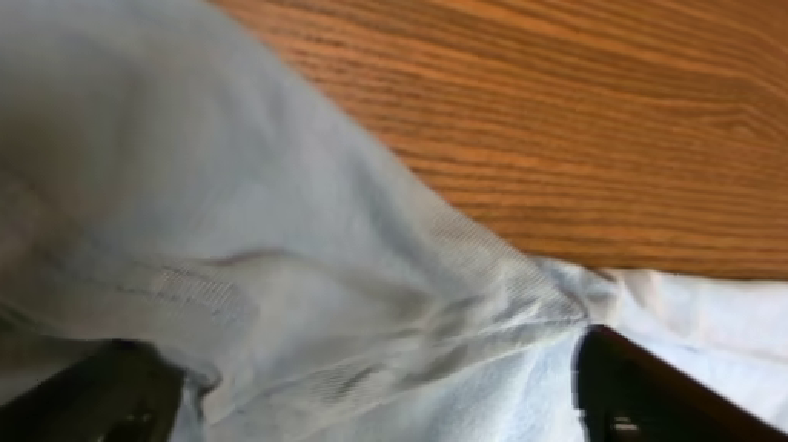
1. How far are the gripper fingertips from the fabric near (145, 197)?
2.1 inches
